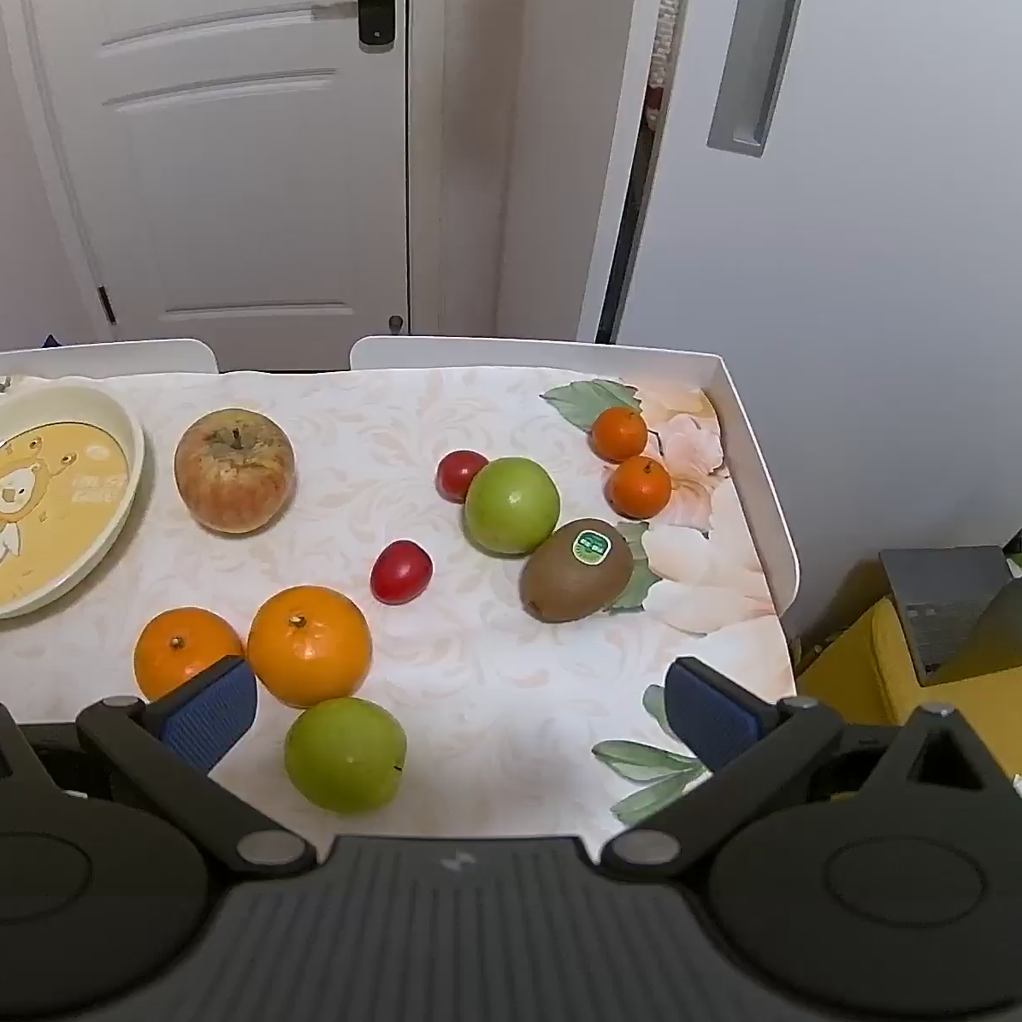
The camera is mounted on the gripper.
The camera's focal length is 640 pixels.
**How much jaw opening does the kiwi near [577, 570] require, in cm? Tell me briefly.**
6.6 cm, roughly.

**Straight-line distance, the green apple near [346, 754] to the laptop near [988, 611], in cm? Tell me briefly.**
About 69.9 cm apart.

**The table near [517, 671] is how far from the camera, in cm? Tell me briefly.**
Depth: 32.6 cm.

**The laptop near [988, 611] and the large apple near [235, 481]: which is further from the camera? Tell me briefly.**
Looks like the laptop.

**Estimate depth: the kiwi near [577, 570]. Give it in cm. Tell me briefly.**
32.8 cm or so.

